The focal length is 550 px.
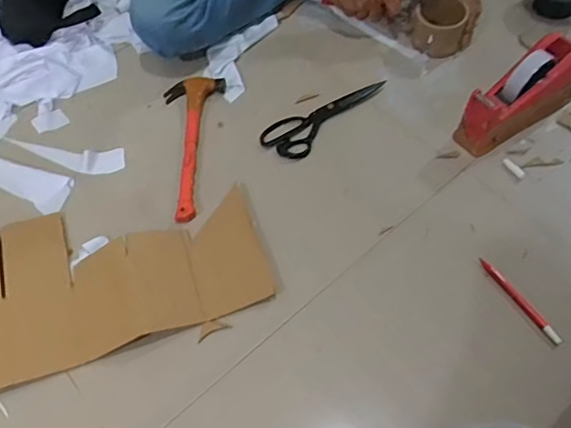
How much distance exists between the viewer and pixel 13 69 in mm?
952

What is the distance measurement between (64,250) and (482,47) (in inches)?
35.14

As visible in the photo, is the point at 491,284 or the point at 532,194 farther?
the point at 532,194

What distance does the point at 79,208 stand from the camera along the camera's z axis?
0.825 m

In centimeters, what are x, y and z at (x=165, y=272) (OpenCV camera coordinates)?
(-16.4, 8.0, 73.9)

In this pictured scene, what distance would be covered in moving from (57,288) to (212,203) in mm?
246

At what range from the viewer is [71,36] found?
3.264 feet

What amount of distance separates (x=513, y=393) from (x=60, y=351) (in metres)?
0.577

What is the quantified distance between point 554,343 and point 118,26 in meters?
0.893

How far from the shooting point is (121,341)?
69.9cm

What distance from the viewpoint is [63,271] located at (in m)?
0.755

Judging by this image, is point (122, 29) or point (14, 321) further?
point (122, 29)

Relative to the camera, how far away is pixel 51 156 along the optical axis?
2.864 ft

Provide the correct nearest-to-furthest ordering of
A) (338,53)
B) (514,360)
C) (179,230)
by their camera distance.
1. (514,360)
2. (179,230)
3. (338,53)

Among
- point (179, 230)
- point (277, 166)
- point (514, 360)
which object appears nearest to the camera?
point (514, 360)

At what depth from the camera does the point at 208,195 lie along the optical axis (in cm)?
82.3

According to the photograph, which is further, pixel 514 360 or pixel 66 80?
pixel 66 80

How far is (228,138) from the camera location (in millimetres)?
891

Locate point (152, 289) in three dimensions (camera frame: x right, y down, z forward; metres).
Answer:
(-0.178, 0.100, 0.726)

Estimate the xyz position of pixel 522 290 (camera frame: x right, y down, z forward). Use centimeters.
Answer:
(31.9, 10.2, 74.8)

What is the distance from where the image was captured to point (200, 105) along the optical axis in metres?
0.916

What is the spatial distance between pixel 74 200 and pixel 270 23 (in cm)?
50.1

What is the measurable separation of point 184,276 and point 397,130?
1.379 ft
